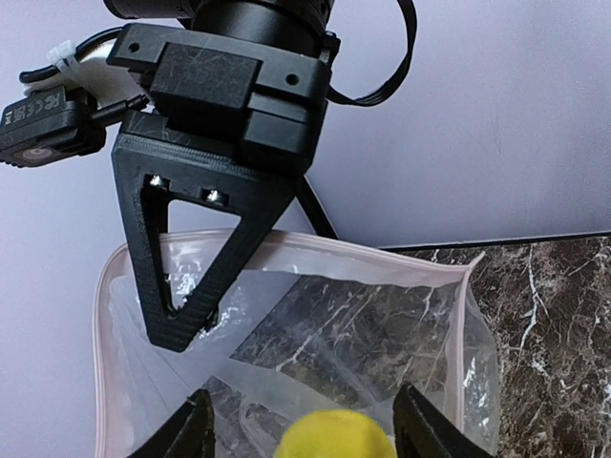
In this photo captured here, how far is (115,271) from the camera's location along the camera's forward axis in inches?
4.46

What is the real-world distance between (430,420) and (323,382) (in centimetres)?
39.7

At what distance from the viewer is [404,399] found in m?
0.08

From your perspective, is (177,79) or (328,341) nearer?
(177,79)

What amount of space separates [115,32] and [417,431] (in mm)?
158

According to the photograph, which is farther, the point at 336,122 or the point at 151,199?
the point at 336,122

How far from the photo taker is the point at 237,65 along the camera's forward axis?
77mm

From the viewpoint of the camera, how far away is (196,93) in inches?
3.02

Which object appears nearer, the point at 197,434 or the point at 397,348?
the point at 197,434

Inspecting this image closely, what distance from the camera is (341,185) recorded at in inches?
28.31

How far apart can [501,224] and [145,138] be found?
0.61m

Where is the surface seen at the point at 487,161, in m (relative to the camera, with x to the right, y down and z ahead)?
(0.321, -0.116, 0.482)

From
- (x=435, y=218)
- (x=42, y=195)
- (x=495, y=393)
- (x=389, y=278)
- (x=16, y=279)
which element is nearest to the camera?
(x=389, y=278)

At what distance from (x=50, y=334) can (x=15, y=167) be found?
0.920 feet

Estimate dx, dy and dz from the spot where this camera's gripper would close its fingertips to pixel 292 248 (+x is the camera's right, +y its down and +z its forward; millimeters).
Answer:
(-4, -47, 29)

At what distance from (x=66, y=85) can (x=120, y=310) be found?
0.10 m

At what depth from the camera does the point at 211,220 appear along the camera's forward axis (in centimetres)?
63.0

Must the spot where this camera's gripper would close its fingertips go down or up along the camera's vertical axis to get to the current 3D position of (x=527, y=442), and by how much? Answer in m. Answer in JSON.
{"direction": "down", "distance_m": 0.145}

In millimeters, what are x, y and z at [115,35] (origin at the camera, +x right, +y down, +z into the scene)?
(-66, -71, 92)

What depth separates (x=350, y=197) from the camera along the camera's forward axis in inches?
28.53

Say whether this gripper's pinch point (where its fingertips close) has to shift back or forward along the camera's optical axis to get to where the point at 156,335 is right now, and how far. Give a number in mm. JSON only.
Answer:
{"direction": "forward", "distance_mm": 23}

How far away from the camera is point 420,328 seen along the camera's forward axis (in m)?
0.42

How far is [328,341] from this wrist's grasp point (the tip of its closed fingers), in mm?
429

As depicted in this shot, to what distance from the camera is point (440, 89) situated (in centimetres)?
46.1

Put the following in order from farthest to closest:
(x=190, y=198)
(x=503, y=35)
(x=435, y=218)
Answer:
(x=435, y=218)
(x=503, y=35)
(x=190, y=198)

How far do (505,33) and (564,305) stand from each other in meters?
0.38

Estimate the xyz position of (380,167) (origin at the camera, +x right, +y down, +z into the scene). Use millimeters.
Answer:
(164, -124, 627)
